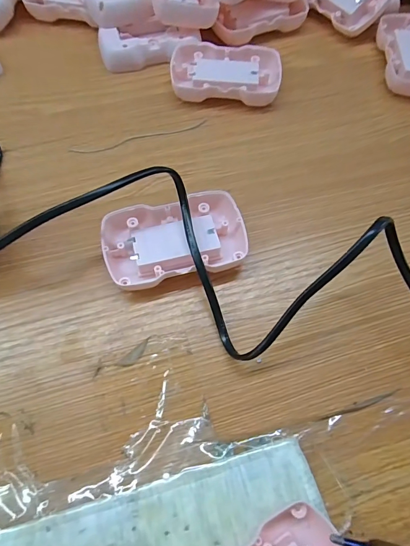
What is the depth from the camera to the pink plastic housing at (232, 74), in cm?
29.7
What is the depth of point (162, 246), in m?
0.22
